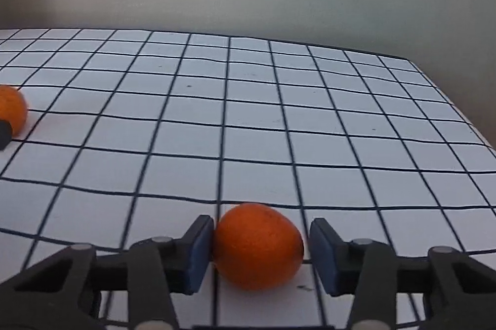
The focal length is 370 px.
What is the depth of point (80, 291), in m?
0.067
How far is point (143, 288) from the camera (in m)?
0.071
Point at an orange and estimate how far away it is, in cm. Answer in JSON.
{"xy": [257, 247], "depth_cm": 12.6}
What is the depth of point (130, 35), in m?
0.423
